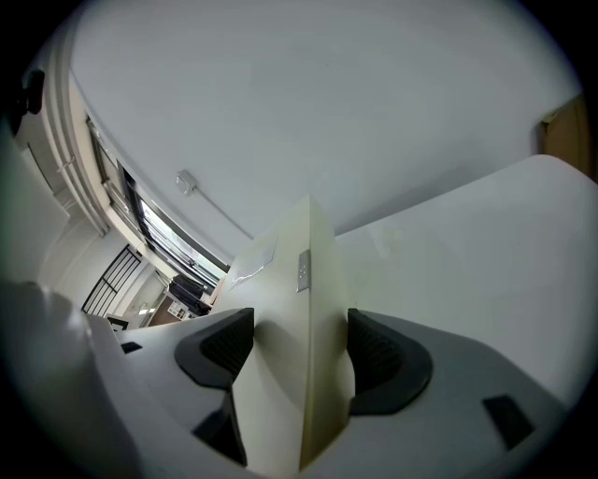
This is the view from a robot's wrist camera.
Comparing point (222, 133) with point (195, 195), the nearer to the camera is point (222, 133).
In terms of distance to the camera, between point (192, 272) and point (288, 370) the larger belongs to point (192, 272).
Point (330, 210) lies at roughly 0.407 metres from the camera.
